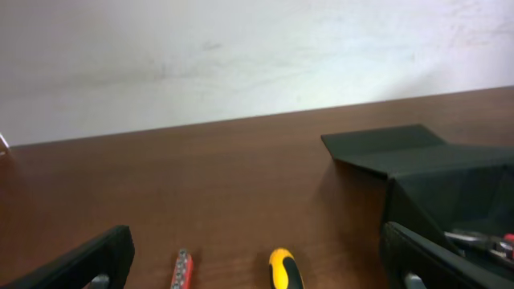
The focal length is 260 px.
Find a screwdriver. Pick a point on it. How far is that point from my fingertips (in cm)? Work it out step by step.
Where the fingertips would meet: at (255, 237), depth: about 9.5 cm
Screwdriver: at (284, 272), depth: about 23.8 cm
Ahead = object depth - fingertip depth = 23.8 - 9.5 = 14.3 cm
Right of the fingertips: about 2.5 cm
Down from the fingertips: about 8.3 cm
Straight-line distance = sqrt(ahead^2 + right^2 + down^2) = sqrt(14.3^2 + 2.5^2 + 8.3^2) = 16.7 cm
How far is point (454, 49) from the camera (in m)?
0.605
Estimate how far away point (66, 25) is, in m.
0.518
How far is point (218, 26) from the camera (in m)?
0.539
